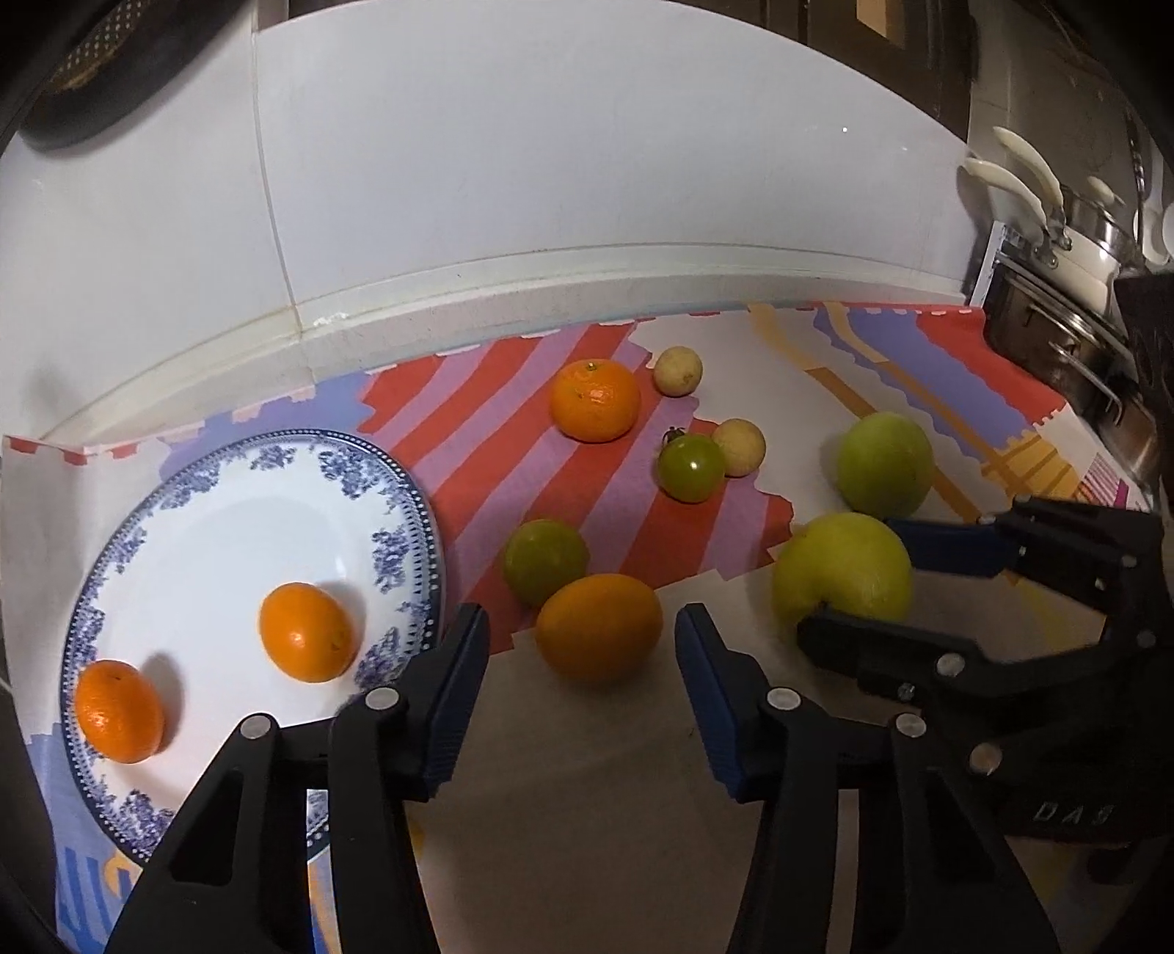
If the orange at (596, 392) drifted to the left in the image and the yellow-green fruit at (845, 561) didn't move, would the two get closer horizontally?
No
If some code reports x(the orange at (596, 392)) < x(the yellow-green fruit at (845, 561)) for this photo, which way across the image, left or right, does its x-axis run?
Right
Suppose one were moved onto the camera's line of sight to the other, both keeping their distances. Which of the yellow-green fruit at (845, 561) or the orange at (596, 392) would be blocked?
The orange
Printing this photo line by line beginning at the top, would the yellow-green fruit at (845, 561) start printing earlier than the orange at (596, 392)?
No
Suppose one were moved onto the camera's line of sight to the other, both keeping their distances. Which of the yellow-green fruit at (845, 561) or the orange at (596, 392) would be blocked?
The orange
